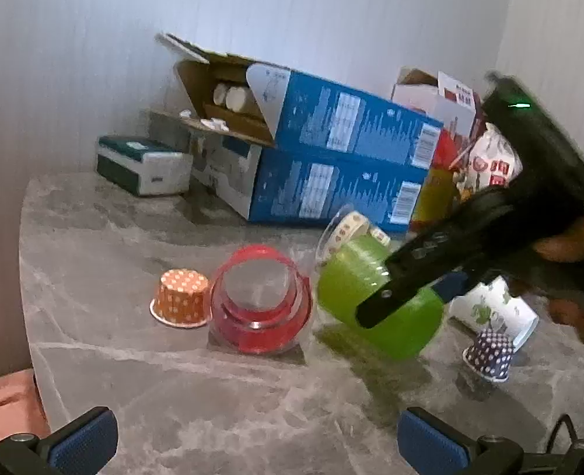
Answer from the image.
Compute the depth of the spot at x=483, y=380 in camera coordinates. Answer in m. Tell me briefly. The range from the camera to the spot at x=483, y=380 is 0.331 metres.
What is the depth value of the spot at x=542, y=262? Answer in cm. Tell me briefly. Measured from the camera, the spot at x=542, y=262 is 22.4 centimetres away.
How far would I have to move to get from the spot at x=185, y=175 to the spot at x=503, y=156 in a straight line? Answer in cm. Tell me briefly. The spot at x=503, y=156 lies at a distance from the spot at x=185, y=175 of about 49.3 centimetres.
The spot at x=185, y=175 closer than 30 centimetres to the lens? no
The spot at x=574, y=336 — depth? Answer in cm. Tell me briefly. The range from the camera to the spot at x=574, y=336 is 49.1 centimetres.
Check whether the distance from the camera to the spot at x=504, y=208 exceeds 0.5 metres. no
